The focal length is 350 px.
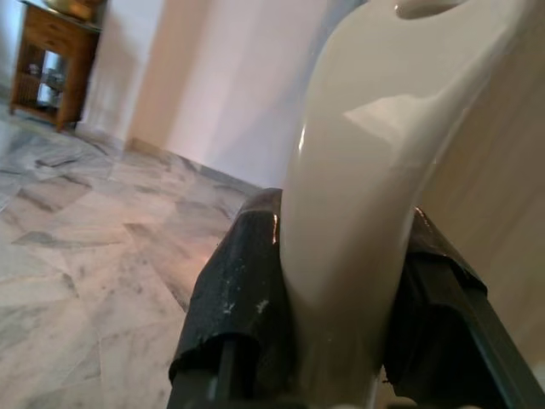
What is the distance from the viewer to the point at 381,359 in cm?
6.5

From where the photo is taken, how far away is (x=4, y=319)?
90.3 cm

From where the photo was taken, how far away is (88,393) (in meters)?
0.831

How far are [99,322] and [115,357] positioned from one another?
13.1 cm

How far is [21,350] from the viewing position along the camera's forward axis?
2.802ft

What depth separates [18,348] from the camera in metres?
0.857

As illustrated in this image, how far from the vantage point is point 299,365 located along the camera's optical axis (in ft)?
0.205

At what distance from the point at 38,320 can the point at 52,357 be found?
5.03 inches

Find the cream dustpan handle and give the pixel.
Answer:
(366, 169)

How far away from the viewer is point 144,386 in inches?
35.30

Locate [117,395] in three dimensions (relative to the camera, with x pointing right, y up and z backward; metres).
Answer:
(-0.387, -0.487, -0.850)

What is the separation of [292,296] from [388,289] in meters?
0.017

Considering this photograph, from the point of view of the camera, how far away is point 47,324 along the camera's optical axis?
938mm

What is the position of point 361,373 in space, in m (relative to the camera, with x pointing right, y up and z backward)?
(0.017, -0.033, -0.064)

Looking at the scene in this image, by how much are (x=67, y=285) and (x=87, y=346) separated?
0.250 m
